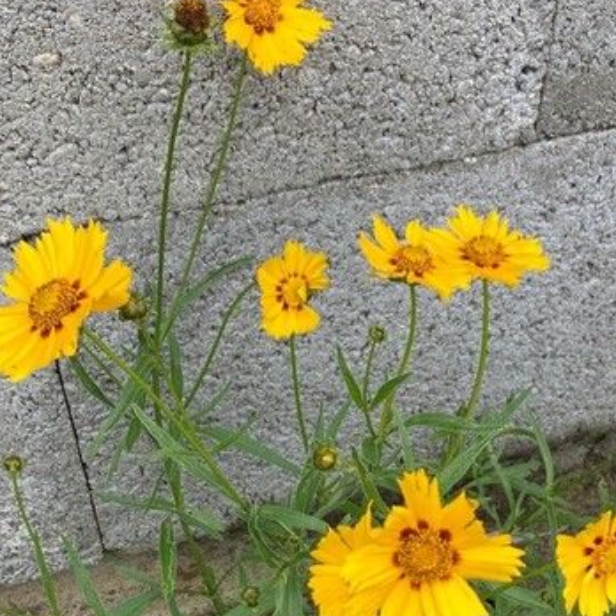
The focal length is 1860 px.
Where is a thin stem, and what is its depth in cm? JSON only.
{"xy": [298, 393], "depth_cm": 72.6}
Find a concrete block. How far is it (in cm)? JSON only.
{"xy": [609, 271], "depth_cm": 81.4}
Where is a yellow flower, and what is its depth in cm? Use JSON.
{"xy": [427, 569], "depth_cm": 62.3}
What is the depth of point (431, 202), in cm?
75.2
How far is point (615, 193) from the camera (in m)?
0.78
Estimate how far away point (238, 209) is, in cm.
72.4
